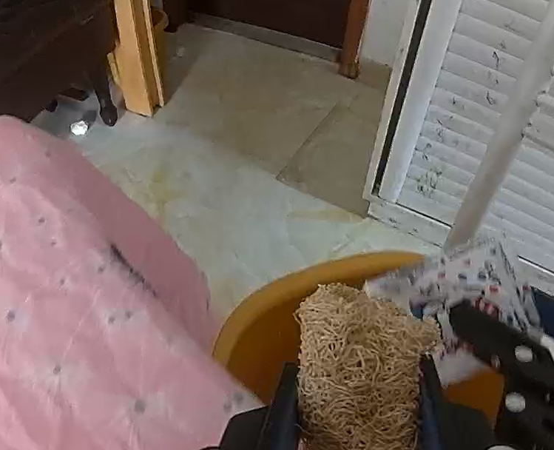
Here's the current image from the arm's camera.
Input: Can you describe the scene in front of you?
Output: I'm looking down at a block of dried noodles held over a round orange-yellow container, with a patterned white packet beside it. Pink spotted fabric covers the left side, and a pale tiled floor stretches beyond. Dark wooden furniture stands at the back left, and a white slatted panel is on the right.
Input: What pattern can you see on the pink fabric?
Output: Small scattered dark spots
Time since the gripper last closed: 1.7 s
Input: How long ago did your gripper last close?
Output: 1.7 s ago
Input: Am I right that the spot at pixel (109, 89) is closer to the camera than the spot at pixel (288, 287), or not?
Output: no
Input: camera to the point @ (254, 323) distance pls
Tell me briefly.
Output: 291 millimetres.
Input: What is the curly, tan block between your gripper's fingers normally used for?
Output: Cooking and eating, as noodles
